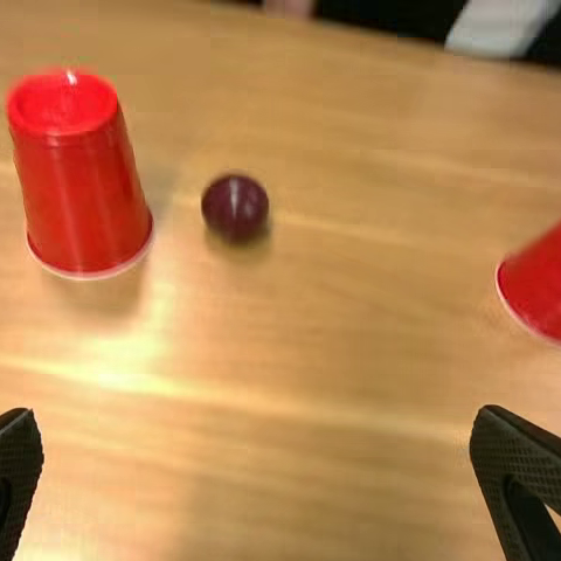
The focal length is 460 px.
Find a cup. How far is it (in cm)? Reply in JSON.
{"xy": [88, 215], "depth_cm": 29.2}
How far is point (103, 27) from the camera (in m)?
0.517
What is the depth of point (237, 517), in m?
0.254
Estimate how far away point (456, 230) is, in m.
0.411
